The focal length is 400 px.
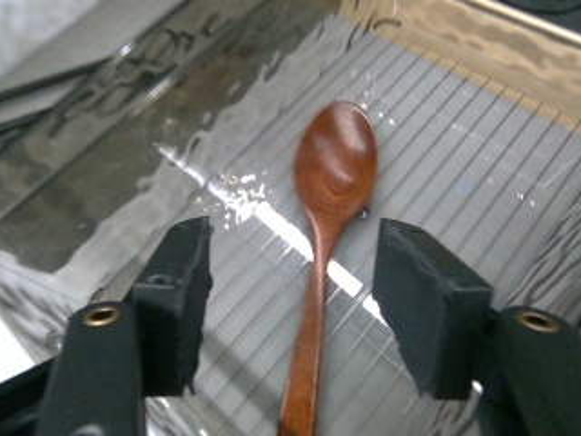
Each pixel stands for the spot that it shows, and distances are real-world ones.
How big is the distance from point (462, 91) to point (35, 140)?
0.717ft

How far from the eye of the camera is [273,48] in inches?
9.98

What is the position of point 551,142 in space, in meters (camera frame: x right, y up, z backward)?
(0.134, 0.039, -0.216)

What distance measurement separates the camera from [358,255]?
0.193 metres

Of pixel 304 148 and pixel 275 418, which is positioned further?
pixel 304 148

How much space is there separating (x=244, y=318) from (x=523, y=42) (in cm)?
20.4

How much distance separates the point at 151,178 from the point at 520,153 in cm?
19.6

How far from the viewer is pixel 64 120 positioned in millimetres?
149

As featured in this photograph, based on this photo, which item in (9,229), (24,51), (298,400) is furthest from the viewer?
(24,51)

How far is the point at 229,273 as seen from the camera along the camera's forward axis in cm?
19.2

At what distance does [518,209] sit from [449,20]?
0.116 metres

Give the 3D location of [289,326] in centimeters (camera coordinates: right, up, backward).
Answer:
(-0.1, -4.9, -18.0)

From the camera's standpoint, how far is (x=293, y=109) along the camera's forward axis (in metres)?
0.233

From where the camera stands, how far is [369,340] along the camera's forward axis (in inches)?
6.96

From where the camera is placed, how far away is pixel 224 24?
0.621ft

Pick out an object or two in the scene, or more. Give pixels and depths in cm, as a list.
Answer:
- wooden spoon [327, 209]: 19.0 cm

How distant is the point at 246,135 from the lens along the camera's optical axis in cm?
22.5

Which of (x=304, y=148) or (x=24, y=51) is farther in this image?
(x=24, y=51)
